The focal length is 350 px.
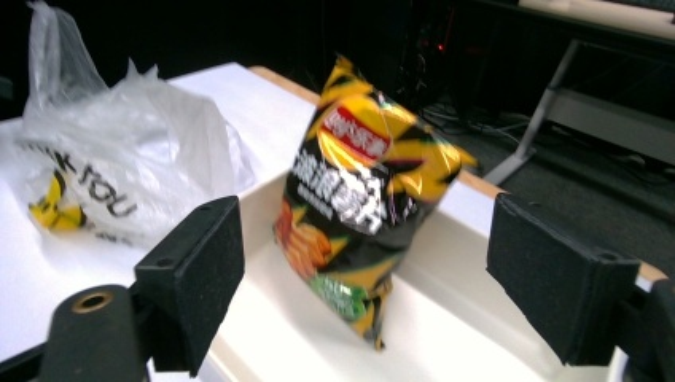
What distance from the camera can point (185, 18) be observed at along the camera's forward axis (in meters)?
1.284

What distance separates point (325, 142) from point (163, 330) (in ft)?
0.714

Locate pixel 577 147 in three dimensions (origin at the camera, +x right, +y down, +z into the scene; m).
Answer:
(1.295, -0.235, 1.851)

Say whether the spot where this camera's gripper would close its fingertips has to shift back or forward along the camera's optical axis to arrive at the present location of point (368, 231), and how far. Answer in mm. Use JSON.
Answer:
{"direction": "forward", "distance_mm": 142}

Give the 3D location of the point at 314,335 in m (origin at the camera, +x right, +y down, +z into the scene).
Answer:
(-0.020, 0.127, 0.303)

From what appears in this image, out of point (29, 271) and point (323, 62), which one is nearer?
point (29, 271)

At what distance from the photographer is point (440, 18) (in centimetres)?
188.6

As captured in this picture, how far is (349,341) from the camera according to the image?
0.301 meters

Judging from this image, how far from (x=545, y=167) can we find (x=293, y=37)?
1.351 m

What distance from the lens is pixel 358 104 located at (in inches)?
10.13

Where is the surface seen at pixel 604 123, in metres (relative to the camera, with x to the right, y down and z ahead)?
(1.104, -0.279, 1.417)

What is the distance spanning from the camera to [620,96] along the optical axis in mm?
1600

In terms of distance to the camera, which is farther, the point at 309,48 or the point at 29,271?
the point at 309,48

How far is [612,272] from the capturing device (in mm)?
62

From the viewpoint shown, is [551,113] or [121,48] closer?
[121,48]

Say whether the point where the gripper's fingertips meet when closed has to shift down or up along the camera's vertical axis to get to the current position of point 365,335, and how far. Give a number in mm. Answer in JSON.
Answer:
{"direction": "down", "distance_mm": 115}

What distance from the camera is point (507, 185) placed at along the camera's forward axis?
1.559 meters

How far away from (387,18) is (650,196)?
1.450 metres

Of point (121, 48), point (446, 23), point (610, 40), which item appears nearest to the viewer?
point (610, 40)

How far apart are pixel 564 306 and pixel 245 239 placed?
0.304 meters

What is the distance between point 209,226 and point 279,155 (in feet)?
1.432

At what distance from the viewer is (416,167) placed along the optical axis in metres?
0.242

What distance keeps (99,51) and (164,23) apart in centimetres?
24.1

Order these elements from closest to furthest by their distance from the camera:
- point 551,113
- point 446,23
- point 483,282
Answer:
point 483,282, point 551,113, point 446,23

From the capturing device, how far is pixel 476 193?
465 millimetres

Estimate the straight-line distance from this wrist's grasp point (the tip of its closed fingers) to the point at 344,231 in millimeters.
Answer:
151

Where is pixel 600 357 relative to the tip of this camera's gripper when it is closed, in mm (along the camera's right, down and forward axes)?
(44, 27, -44)
